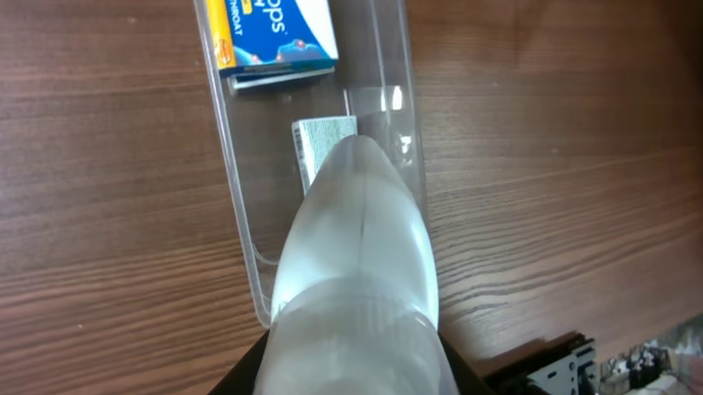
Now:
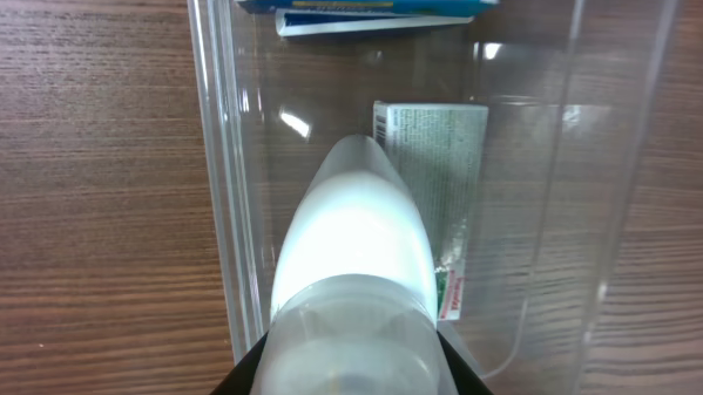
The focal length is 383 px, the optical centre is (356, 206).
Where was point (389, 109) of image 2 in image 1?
[300, 122]
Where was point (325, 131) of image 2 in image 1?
[265, 145]
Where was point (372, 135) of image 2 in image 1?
[294, 142]
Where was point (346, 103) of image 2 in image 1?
[275, 127]
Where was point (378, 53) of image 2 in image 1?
[289, 97]
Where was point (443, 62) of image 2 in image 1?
[328, 97]
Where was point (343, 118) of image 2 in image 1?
[275, 136]
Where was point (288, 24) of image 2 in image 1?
[238, 82]
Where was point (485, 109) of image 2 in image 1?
[354, 117]
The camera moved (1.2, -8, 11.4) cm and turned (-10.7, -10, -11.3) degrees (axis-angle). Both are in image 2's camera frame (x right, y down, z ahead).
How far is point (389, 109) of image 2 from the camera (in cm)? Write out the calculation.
Match in image 1: (300, 122)
Lens distortion: small
Without the rotation = (300, 122) rotated by (10.7, 10, 11.3) degrees = (391, 41)
Shift in y = 41 − 109 = -68 px
Pixels from centre = 41 − 206 = -165 px
Depth = (focal length × move down − pixels from centre × move ahead) ÷ shift = (383 × (-8) − (-165) × 11.4) ÷ (-68) = (-3064 − (-1881)) ÷ (-68) = -1183 ÷ (-68) = 17.4 cm
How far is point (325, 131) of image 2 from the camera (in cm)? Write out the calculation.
Match in image 1: (265, 145)
Lens distortion: small
Without the rotation = (265, 145) rotated by (10.7, 10, 11.3) degrees = (352, 60)
Shift in y = 60 − 131 = -71 px
Pixels from centre = 60 − 206 = -146 px
Depth = (focal length × move down − pixels from centre × move ahead) ÷ shift = (383 × (-8) − (-146) × 11.4) ÷ (-71) = (-3064 − (-1664.4)) ÷ (-71) = -1399.6 ÷ (-71) = 19.7 cm
